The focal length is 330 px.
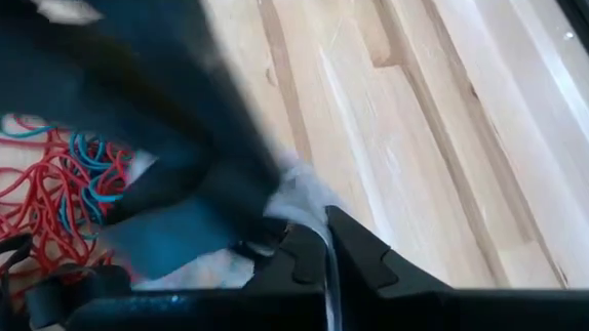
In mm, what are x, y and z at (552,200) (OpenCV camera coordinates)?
(214, 29, 273)

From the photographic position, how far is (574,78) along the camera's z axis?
32.0 cm

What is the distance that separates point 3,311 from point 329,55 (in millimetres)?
287

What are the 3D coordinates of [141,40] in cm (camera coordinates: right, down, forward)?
(-3.2, -2.6, 6.9)

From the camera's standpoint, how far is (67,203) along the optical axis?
0.215 m

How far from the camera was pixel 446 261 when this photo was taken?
245 millimetres

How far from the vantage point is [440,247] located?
24.9 cm

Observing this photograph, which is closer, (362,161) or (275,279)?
(275,279)

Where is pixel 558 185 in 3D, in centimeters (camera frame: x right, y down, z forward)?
(22.3, 1.7, 27.8)

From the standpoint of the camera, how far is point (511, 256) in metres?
0.253

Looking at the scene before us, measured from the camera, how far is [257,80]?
0.910 ft

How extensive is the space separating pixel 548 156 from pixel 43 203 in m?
0.397

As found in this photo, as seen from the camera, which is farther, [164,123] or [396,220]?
[396,220]

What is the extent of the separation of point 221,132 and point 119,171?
0.544 feet

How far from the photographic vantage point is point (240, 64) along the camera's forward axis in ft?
0.921

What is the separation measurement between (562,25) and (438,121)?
19.5cm

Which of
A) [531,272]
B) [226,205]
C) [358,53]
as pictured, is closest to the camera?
[226,205]

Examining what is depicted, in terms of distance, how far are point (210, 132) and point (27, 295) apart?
171 mm

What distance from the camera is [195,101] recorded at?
7.7cm

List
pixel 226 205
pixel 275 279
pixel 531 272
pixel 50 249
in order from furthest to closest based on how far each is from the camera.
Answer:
1. pixel 531 272
2. pixel 50 249
3. pixel 226 205
4. pixel 275 279

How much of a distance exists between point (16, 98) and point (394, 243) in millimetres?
232

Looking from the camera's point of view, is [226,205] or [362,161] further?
[362,161]

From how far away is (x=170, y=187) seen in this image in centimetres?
8.6
